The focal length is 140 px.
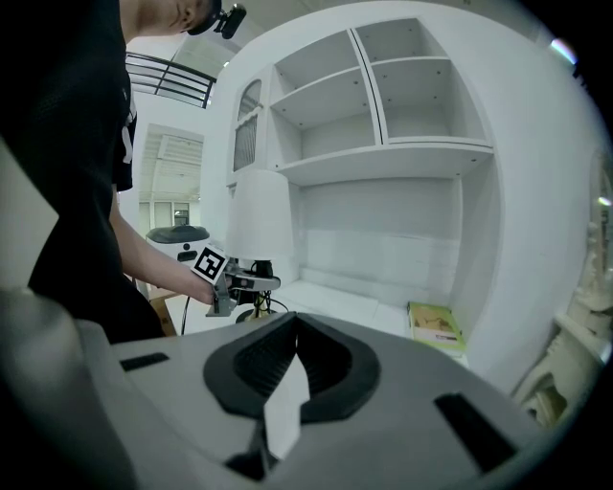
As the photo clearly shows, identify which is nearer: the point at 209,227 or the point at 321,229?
the point at 321,229

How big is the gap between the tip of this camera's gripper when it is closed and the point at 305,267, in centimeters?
64.2

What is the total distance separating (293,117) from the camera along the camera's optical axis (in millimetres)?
550

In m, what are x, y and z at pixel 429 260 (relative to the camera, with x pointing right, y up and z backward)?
(0.473, -0.067, -0.446)

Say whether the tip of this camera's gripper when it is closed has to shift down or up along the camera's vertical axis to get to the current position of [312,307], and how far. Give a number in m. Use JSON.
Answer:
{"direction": "down", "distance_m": 0.186}

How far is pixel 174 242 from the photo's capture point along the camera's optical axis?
82.2cm

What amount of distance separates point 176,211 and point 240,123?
421.8 cm

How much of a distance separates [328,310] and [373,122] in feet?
1.973

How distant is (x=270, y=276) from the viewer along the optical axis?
0.324 metres

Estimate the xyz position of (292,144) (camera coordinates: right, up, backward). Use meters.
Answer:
(-0.056, 0.478, -0.618)

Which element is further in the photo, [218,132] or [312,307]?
[218,132]

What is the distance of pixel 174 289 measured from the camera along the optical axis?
24.6 cm

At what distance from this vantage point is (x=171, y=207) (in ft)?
10.189

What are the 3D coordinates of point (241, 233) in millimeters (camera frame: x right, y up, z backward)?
(-120, 18, -266)

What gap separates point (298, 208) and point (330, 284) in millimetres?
405

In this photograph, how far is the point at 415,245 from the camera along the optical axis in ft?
1.552

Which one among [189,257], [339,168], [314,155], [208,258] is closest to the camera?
[208,258]

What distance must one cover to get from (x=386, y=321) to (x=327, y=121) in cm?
88.5

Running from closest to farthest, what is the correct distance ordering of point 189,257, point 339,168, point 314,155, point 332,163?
1. point 332,163
2. point 339,168
3. point 314,155
4. point 189,257

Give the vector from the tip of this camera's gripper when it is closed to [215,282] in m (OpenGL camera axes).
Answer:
(-0.168, -0.025, -0.146)

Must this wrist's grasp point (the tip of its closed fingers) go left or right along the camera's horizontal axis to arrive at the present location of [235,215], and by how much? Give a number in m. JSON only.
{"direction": "left", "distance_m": 0.133}

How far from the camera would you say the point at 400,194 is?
0.483m

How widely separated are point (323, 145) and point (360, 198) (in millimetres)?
319

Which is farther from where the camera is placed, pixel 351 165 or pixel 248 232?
pixel 351 165

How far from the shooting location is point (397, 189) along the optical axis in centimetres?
48.7

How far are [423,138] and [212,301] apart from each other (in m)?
0.615

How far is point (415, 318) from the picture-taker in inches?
14.65
